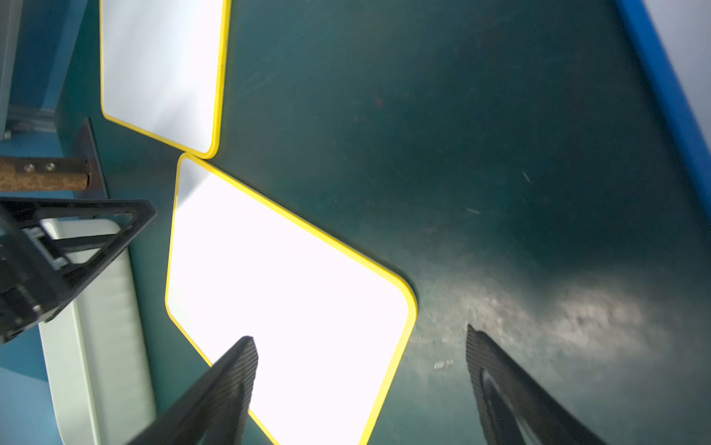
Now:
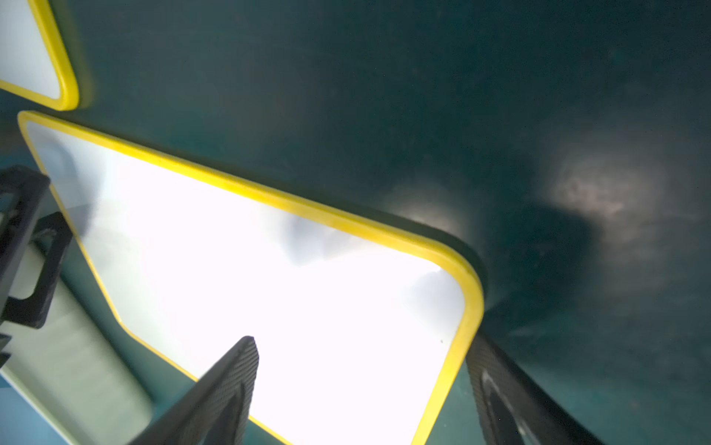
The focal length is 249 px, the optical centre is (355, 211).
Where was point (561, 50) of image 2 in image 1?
[424, 160]
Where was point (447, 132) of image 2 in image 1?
[388, 187]
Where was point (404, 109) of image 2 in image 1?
[372, 177]
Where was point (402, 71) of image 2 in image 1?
[371, 162]
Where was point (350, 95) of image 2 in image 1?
[350, 170]
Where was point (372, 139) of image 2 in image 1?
[358, 189]
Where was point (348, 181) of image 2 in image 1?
[346, 208]
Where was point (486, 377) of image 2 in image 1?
on the gripper
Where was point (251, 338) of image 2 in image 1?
on the gripper
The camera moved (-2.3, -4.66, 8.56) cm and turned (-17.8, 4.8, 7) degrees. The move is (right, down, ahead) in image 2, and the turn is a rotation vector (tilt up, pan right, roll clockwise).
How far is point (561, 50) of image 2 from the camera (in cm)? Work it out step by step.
In image 1: (424, 160)
Lens distortion: small, but non-square pixels can throw off triangulation
Estimated depth ≈ 5.7 cm
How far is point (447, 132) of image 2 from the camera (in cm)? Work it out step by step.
In image 1: (388, 187)
Lens distortion: small
Corrected for the turn = (388, 187) rotated by (17.8, -4.8, -7) degrees = (360, 101)
Shift in x = 360 − 447 = -87 px
Pixels from centre = 360 − 355 = 5 px
Depth = (focal length × move right − pixels from centre × move ahead) / shift = (249 × (-2.3) − 5 × 8.56) / (-87) = (-572.7 − 42.8) / (-87) = -615.5 / (-87) = 7.1 cm
